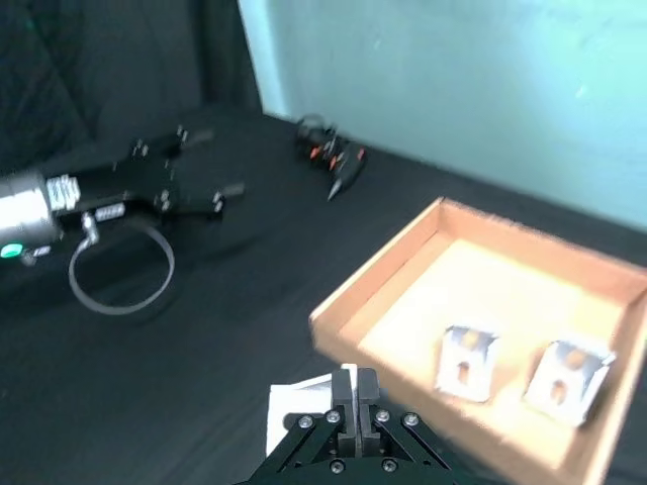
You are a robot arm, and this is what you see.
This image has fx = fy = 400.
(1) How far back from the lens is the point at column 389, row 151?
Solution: About 58.9 centimeters
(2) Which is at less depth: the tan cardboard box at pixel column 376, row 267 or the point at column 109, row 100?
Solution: The tan cardboard box at pixel column 376, row 267
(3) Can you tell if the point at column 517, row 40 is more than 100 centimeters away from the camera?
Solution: No
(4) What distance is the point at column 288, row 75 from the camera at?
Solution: About 105.1 centimeters
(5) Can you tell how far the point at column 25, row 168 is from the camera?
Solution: About 73.4 centimeters
